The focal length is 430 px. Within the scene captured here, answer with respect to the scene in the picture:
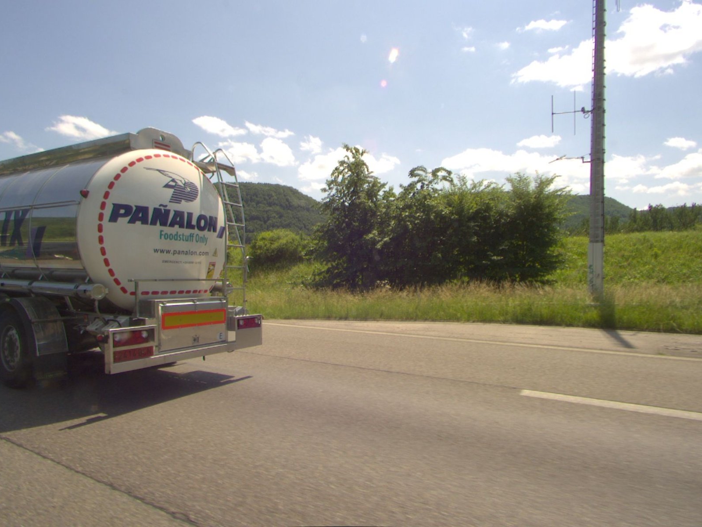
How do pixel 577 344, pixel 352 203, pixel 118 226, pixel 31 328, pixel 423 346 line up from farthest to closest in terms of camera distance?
pixel 352 203 > pixel 577 344 > pixel 423 346 > pixel 31 328 > pixel 118 226

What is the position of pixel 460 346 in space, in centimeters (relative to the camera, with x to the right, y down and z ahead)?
(239, 176, 948)

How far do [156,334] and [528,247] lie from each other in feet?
65.9

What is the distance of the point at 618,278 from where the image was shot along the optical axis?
24.2m

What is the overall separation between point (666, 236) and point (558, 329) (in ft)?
60.5

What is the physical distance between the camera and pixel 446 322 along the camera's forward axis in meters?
15.3

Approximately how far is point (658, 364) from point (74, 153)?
10.3 meters

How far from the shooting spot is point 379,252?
2265cm

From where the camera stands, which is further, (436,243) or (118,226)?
(436,243)

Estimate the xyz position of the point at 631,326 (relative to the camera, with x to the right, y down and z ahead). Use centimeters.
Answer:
(889, 193, 1390)

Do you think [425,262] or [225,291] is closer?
[225,291]

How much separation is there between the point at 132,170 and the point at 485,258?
64.5 feet

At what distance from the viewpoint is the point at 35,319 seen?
529 cm

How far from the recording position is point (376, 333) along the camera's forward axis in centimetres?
1171

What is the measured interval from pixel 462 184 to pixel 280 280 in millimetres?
17652

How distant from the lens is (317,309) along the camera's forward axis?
53.4 ft

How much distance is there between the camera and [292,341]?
9872 millimetres

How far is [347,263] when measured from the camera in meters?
24.4

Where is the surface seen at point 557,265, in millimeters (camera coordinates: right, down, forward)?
(9879, 116, 20893)

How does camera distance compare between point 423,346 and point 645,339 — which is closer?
point 423,346

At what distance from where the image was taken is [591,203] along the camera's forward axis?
719 inches

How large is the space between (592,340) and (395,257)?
12.0 metres

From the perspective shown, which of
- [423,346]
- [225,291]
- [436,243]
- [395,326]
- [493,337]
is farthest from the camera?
[436,243]
